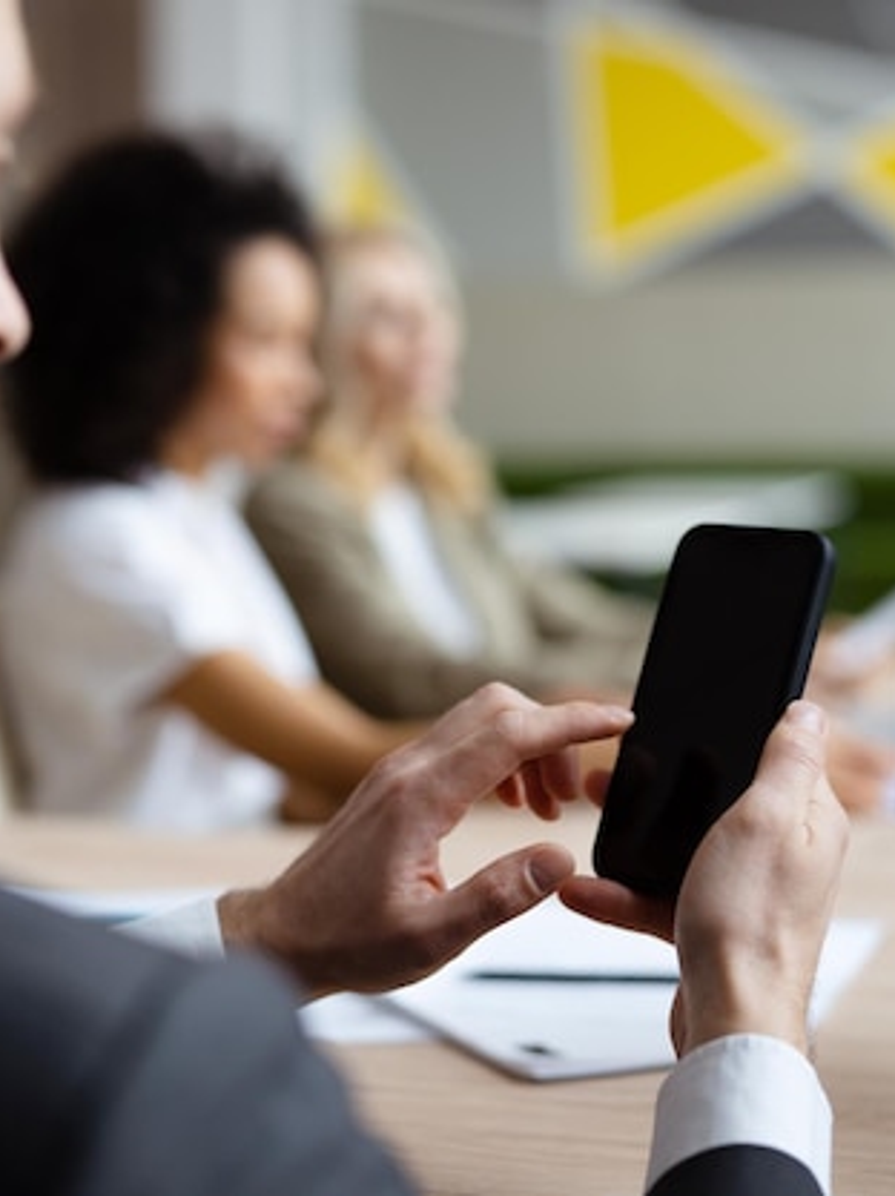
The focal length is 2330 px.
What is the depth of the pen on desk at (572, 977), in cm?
115.8
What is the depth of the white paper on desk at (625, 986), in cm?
111.9
